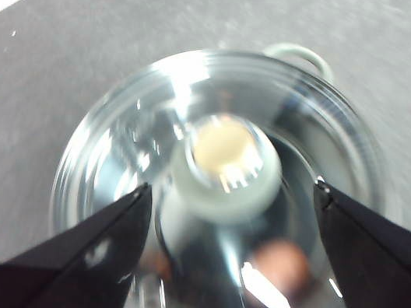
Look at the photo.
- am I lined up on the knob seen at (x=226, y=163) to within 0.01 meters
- No
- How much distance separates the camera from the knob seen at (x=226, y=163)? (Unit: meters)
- The camera is 0.206 meters from the knob seen at (x=226, y=163).
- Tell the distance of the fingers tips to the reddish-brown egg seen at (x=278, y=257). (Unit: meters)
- Looks like 0.196 meters.
